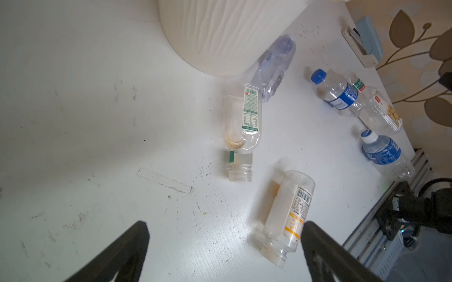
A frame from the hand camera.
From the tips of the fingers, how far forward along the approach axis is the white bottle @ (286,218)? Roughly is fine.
Around 111mm to go.

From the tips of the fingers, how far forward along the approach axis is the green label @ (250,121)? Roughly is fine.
Around 178mm to go.

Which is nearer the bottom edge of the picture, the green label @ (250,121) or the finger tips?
The finger tips are closer to the bottom edge than the green label @ (250,121).

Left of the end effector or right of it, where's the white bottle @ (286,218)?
Right.

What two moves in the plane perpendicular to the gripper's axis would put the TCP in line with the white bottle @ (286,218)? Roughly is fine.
You'd move 98mm right and 133mm down.

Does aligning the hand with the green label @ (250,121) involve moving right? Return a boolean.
True

